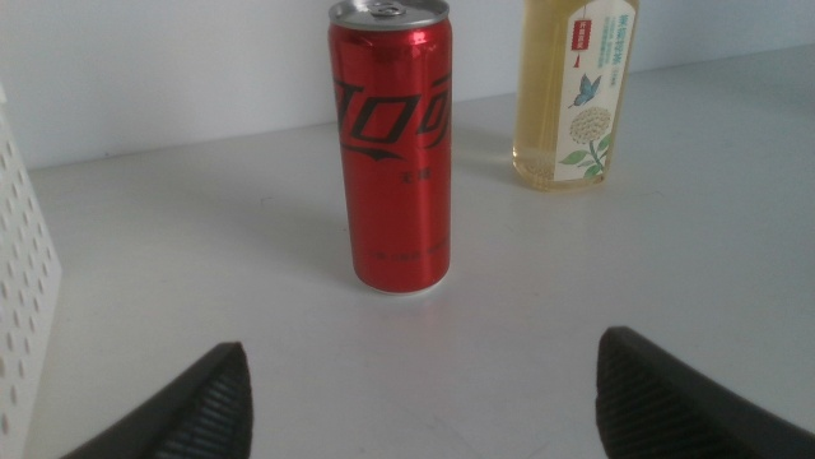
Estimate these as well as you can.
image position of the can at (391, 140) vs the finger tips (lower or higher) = Higher.
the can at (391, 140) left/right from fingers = 1.1 cm left.
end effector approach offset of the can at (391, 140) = 15.6 cm.
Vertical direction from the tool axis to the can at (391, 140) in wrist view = Up.
